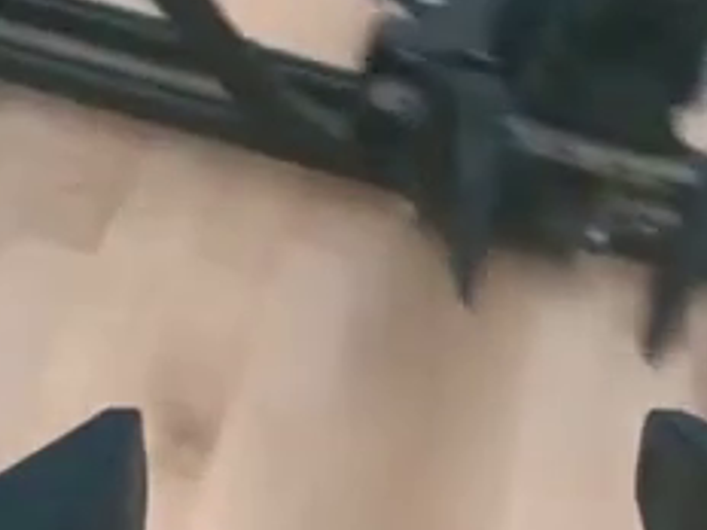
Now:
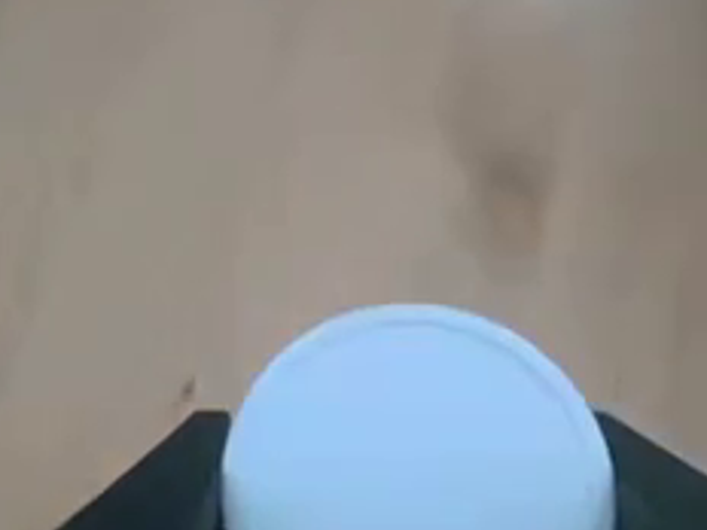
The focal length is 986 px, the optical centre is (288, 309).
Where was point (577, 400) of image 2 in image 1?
moved
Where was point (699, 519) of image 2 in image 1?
on the gripper
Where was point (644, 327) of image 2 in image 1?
[281, 526]
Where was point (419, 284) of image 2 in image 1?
hidden
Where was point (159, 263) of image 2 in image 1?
out of view
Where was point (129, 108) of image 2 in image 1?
out of view
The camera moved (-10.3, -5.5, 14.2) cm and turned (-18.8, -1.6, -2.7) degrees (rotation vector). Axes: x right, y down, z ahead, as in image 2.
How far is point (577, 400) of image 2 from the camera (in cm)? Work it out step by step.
In image 1: it moved, so can't triangulate
Depth ≈ 8.6 cm
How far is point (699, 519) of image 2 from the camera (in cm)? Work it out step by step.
In image 1: it moves with the camera, so can't triangulate
Depth ≈ 7.7 cm
